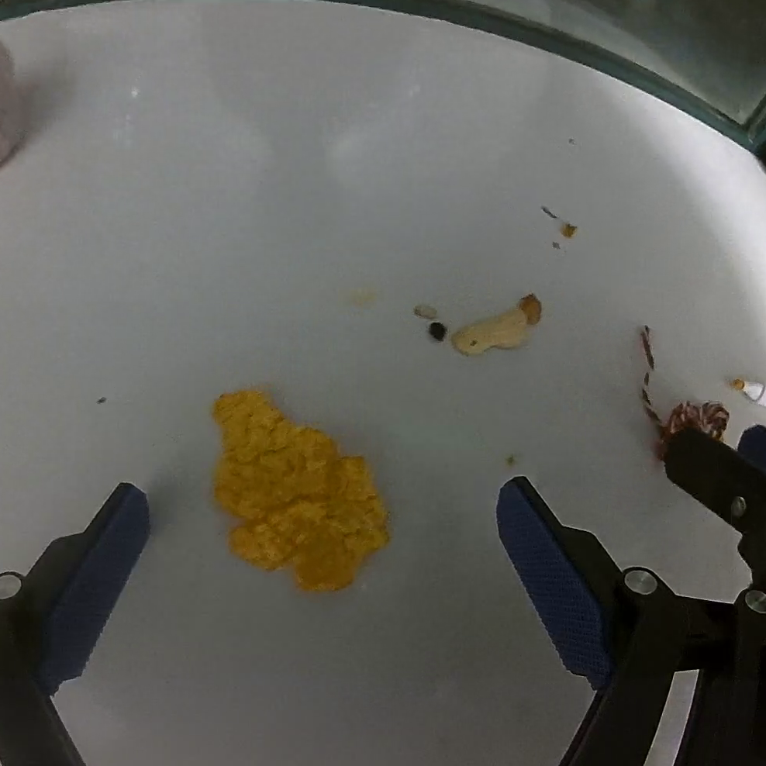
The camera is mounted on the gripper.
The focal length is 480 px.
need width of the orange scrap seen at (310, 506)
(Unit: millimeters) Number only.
47
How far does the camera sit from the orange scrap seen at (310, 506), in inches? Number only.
4.6
